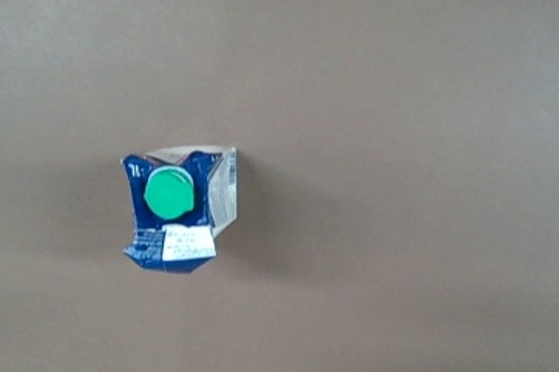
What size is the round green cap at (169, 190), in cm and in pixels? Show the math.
Physical span ~ 3.5 cm
Opposite edges: (169, 165), (169, 219)
Span in the image = 219 - 165 = 54 px
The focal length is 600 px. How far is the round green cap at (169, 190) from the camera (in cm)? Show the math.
Distance = focal length * physical span / span in the image = 600 * 3.5 / 54 = 38.9 cm
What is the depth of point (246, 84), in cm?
57.4
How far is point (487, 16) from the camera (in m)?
0.564
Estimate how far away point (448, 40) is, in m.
0.568
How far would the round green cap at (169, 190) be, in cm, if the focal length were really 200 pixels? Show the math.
Distance = focal length * physical span / span in the image = 200 * 3.5 / 54 = 13.0 cm
